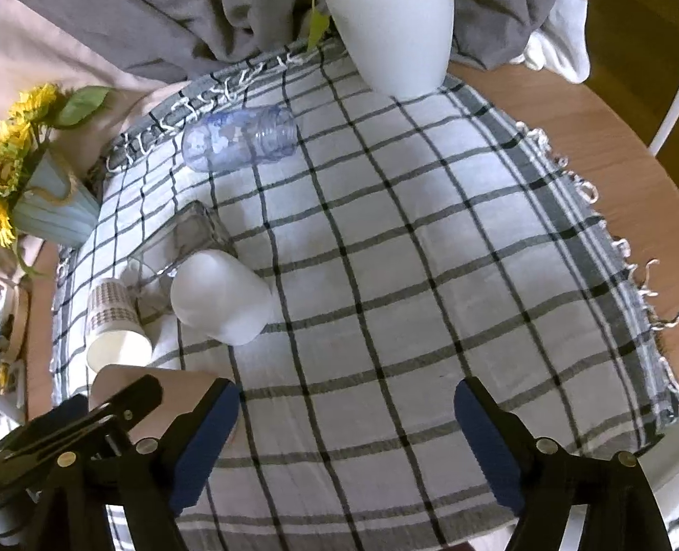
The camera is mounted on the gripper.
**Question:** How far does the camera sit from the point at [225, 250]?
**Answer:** about 11.9 in

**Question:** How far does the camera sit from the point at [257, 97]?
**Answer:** about 16.0 in

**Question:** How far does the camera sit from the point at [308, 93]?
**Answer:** about 14.9 in

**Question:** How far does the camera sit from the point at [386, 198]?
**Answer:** about 11.0 in

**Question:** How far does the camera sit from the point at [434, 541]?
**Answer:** about 6.2 in

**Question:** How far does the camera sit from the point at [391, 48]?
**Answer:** about 10.5 in

